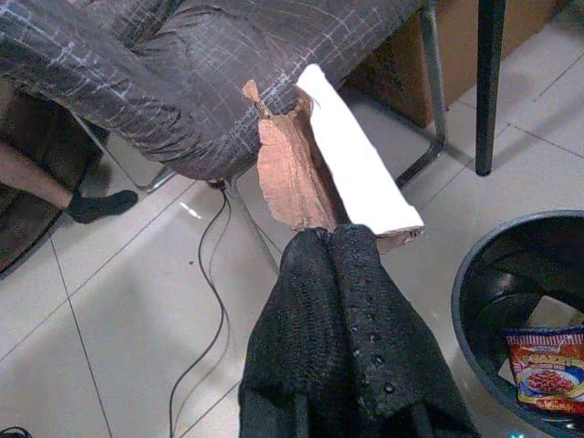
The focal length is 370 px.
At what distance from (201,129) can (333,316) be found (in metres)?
0.472

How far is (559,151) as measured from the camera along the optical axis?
0.719 meters

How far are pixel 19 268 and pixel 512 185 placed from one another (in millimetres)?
1380

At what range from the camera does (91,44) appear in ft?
1.205

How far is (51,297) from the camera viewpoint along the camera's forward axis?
1.042 metres

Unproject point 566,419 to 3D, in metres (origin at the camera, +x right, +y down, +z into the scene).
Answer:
(0.381, 0.279, 0.521)

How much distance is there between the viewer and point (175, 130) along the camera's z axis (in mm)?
447

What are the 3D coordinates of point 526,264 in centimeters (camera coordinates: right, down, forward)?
(34.1, 6.4, 54.5)

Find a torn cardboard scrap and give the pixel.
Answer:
(315, 164)

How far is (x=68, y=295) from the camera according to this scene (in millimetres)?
1019

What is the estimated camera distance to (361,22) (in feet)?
1.575

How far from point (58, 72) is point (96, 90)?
35mm

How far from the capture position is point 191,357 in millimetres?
800

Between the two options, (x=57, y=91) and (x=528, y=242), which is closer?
(x=57, y=91)

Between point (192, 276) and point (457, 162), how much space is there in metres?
0.655

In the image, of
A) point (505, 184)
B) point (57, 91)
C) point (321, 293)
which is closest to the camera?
point (321, 293)

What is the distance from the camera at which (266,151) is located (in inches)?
5.42

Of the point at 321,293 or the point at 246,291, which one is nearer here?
the point at 321,293
